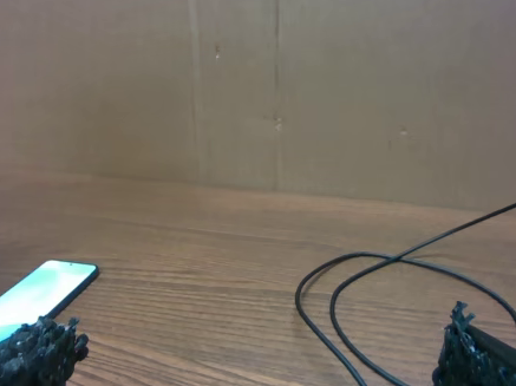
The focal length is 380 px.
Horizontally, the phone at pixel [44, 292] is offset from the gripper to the left.
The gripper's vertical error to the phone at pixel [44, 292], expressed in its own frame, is 0.189 m down.
